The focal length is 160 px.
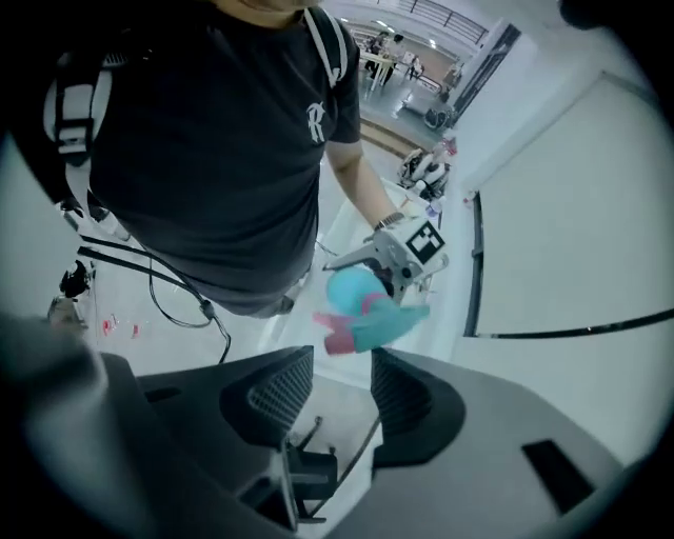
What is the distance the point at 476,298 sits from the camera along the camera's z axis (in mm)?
1092

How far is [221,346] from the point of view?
1.165 metres

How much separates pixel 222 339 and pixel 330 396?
3.729ft

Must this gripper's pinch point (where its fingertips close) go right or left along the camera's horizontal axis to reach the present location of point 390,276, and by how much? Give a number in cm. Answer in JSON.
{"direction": "right", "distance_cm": 9.2}

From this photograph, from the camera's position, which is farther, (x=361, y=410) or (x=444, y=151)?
(x=444, y=151)

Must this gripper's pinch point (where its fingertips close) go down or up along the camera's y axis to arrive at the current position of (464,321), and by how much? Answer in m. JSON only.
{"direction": "down", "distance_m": 0.393}

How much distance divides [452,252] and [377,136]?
2018 mm

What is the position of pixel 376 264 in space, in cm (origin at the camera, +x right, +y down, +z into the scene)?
(6.1, -0.6, 26.5)

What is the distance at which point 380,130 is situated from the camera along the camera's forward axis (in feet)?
6.532

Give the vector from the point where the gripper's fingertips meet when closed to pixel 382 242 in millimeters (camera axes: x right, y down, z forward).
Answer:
(74, -94, 140)

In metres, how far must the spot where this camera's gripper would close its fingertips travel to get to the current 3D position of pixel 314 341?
0.519

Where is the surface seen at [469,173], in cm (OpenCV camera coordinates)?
(156.1, -115.9, 144.3)

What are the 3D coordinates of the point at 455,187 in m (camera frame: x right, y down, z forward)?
(1.445, -1.014, 1.618)

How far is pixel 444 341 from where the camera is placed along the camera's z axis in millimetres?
1053

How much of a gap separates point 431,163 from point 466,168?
469 millimetres

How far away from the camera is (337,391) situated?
1.302 metres

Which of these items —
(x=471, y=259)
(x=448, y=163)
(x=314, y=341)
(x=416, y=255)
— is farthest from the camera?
(x=448, y=163)

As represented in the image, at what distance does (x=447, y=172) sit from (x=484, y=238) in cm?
111.2

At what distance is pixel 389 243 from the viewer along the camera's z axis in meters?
0.244

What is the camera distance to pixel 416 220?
21.7cm

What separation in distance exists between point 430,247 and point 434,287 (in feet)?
3.864

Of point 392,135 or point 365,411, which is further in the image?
point 392,135

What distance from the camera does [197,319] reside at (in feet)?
3.894

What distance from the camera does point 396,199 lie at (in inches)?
31.77

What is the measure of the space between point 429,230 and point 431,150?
9.120 ft

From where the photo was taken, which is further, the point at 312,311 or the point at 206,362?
the point at 206,362

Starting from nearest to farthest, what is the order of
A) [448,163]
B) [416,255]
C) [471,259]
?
[416,255]
[471,259]
[448,163]
